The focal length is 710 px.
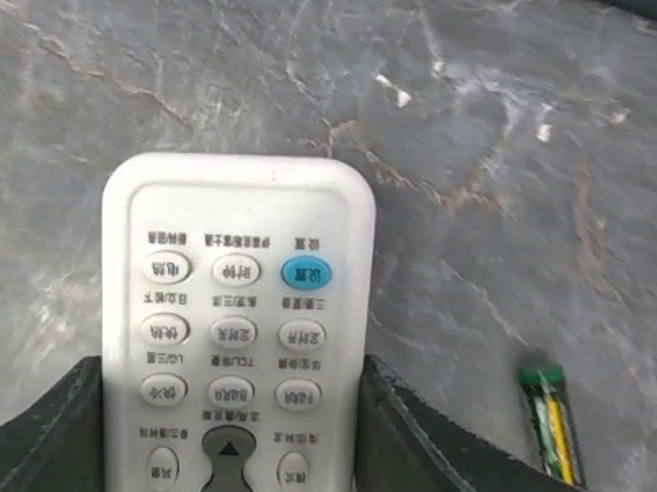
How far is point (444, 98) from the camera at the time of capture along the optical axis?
0.533ft

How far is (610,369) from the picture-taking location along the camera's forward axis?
0.164 metres

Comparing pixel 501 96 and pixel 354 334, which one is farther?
pixel 501 96

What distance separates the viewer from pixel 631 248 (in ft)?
0.534

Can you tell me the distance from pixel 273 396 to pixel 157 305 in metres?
0.027

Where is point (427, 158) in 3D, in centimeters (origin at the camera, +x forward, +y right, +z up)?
(16.3, 2.2, 1.9)

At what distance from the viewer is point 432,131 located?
16.3 cm

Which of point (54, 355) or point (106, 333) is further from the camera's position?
point (54, 355)

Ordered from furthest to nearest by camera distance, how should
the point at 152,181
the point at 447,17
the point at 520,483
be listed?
the point at 447,17 > the point at 152,181 > the point at 520,483

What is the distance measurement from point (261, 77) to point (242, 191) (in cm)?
4.9

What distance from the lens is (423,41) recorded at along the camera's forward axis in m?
0.162

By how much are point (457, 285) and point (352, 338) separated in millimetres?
43

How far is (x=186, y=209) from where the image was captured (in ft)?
0.407

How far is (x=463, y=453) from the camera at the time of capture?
9.4 centimetres

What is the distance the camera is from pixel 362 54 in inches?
6.40

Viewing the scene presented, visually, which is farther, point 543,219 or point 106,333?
point 543,219

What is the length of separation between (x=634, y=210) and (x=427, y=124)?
0.048 meters

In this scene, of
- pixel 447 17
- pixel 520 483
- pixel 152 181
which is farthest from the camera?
pixel 447 17

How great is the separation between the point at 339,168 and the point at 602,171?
67 mm

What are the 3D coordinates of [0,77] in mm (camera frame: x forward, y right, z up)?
(166, -80, 41)

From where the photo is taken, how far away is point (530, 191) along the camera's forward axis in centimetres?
16.3

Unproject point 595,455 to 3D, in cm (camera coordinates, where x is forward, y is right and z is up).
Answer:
(16.6, 6.0, -4.8)

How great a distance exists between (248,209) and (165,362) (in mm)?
32
